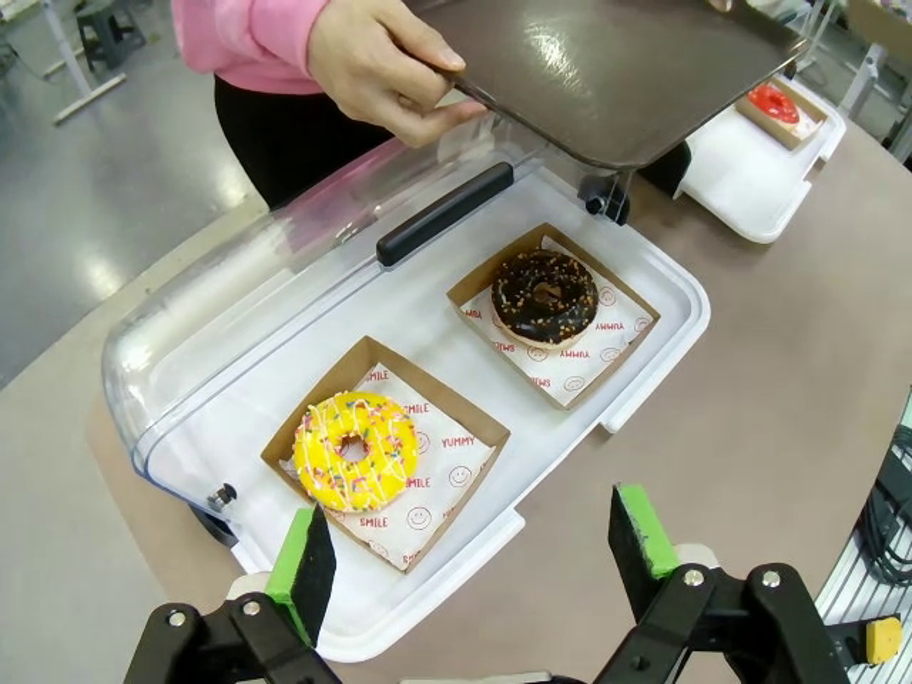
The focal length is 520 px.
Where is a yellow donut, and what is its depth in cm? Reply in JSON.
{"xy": [368, 483], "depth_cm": 35.4}
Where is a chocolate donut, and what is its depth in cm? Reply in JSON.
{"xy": [543, 292], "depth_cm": 43.6}
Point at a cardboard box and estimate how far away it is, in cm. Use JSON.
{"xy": [368, 352], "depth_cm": 41.3}
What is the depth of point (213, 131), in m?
1.97
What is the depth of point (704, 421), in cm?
41.9
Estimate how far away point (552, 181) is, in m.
0.51
